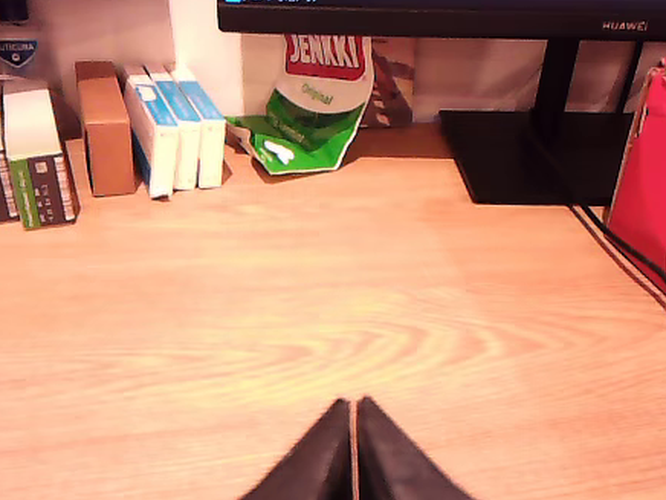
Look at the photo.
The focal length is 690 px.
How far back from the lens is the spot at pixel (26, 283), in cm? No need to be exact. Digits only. 40
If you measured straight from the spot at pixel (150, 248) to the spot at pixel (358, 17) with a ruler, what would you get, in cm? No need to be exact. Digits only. 21
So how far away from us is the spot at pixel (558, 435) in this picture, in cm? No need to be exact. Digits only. 31
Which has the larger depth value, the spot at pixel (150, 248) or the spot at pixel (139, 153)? spot at pixel (139, 153)
